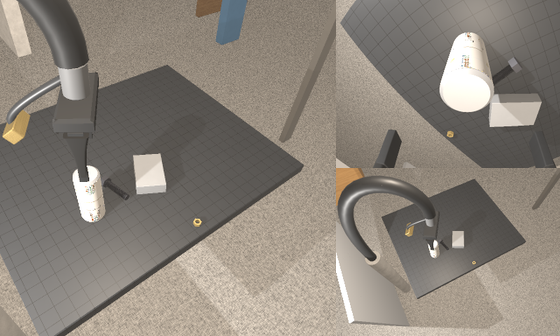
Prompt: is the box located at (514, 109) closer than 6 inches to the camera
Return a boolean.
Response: False

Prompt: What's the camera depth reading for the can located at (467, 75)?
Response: It's 5.1 inches away.

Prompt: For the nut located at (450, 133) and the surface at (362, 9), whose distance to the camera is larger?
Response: It would be the nut located at (450, 133).

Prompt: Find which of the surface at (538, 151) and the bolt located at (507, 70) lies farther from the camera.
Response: I think the bolt located at (507, 70).

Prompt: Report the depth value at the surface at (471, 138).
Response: Roughly 15.4 inches.

